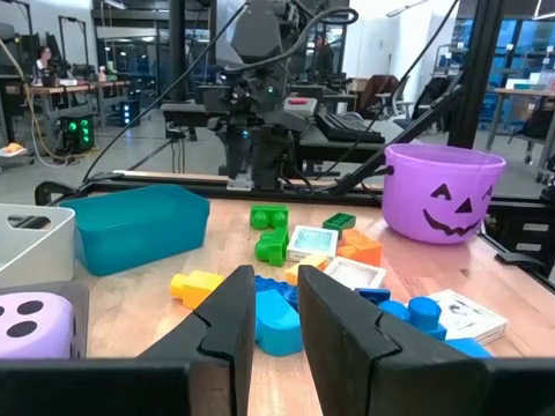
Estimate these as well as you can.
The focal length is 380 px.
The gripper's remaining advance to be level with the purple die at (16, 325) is 11 cm.
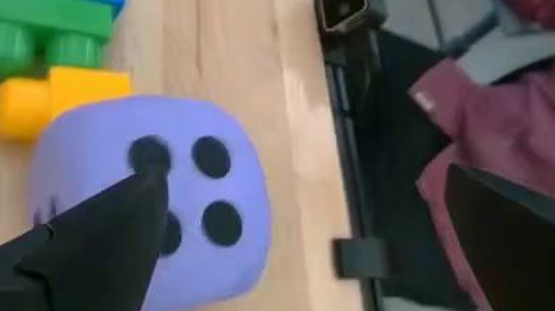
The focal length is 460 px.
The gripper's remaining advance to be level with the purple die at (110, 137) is 5 cm.
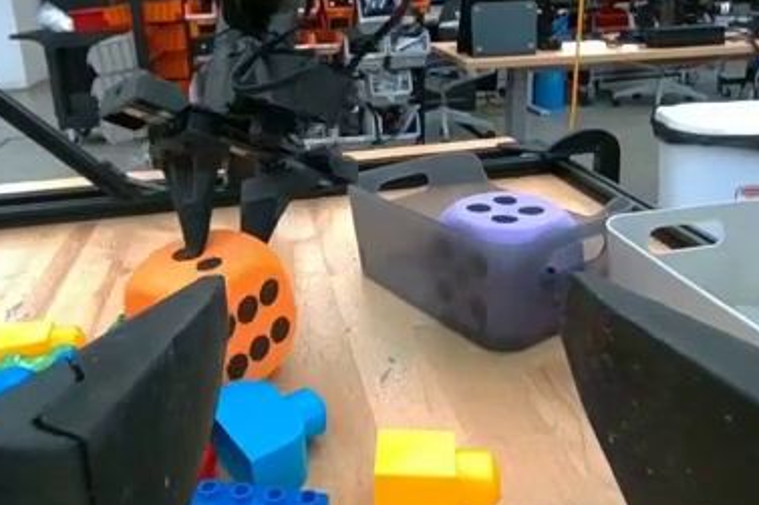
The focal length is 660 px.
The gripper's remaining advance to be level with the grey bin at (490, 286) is 28 cm.
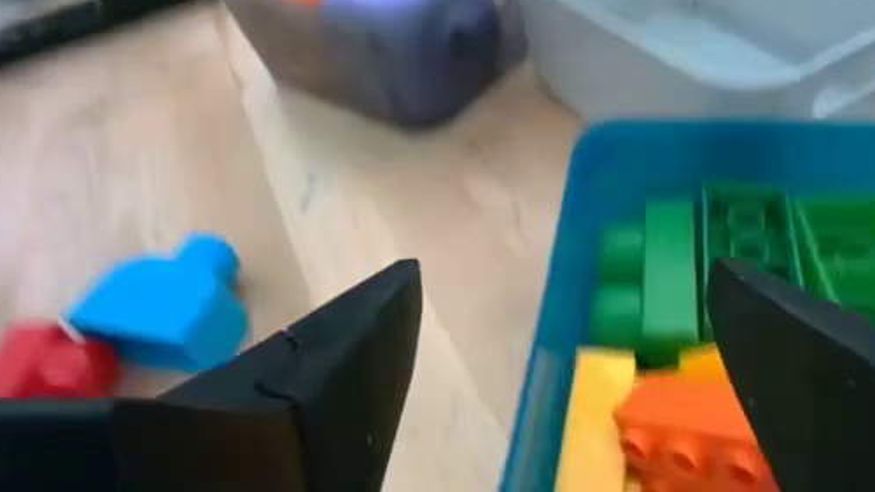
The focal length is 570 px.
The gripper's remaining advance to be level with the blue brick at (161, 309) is 11 cm.
